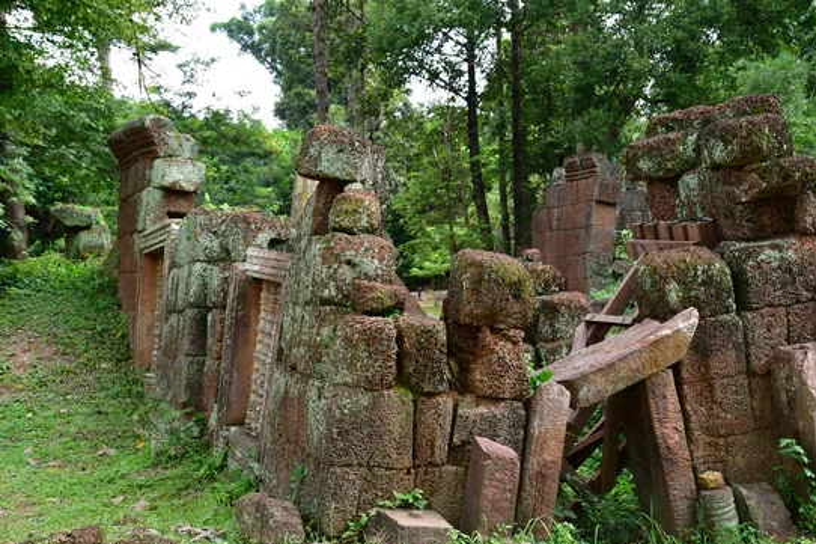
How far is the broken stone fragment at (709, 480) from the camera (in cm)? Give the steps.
Endpoints: (696, 481), (725, 481)
Actual size ≈ 18.6 cm
Apparent size = 725 - 696 = 29 px
Focal length ≈ 830 px
Depth = focal length · actual size / apparent size = 830 · 18.6 / 29 = 532.3 cm
